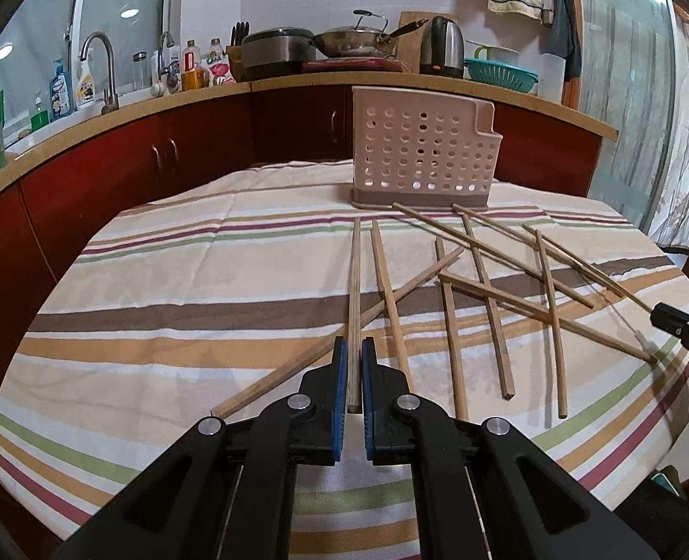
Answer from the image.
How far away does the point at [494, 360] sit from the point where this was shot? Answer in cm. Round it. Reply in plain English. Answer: The point at [494, 360] is at a depth of 17 cm.
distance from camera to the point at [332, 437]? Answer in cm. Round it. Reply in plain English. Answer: Along the camera's viewing axis, the point at [332, 437] is 7 cm out.
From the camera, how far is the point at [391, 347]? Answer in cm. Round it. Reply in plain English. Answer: The point at [391, 347] sits 18 cm from the camera.
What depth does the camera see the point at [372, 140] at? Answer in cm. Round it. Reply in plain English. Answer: In this image, the depth of the point at [372, 140] is roughly 29 cm.
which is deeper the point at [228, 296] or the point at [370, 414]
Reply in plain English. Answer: Comparing how far the point at [228, 296] and the point at [370, 414] are from the camera, the farther is the point at [228, 296].
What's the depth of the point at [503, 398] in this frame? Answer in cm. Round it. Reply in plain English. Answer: In this image, the depth of the point at [503, 398] is roughly 14 cm.
